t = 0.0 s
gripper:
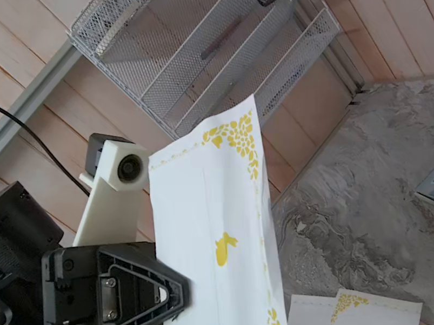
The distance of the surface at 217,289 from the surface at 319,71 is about 63.5 cm.
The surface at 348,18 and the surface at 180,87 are 33.5 cm apart.
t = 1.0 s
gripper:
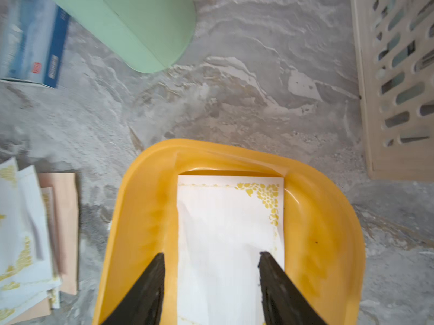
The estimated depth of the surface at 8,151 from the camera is 27.4 cm.
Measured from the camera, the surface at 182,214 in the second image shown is 18.3 cm away.
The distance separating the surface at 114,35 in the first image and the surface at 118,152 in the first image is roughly 33.9 cm.
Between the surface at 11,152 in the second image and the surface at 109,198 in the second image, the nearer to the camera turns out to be the surface at 109,198 in the second image.
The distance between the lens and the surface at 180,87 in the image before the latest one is 64.6 cm.
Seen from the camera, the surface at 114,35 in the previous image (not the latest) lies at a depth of 55.5 cm.
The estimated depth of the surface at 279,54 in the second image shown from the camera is 18.0 cm.
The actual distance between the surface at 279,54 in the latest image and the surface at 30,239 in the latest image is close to 37.3 cm.
